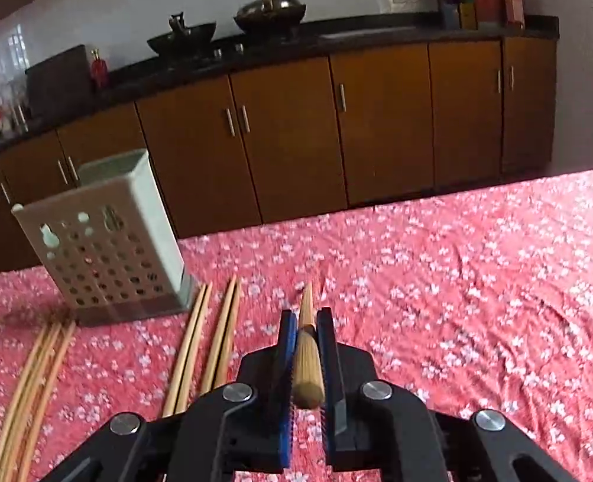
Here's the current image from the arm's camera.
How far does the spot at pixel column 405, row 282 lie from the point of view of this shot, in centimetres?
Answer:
31.5 centimetres
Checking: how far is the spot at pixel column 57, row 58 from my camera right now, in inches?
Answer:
57.4 inches
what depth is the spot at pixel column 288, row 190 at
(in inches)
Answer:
59.5 inches
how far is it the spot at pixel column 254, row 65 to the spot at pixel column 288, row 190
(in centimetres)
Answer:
53.1 centimetres
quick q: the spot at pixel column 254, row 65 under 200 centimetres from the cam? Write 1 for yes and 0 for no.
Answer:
1
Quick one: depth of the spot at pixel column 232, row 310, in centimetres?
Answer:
31.5 centimetres
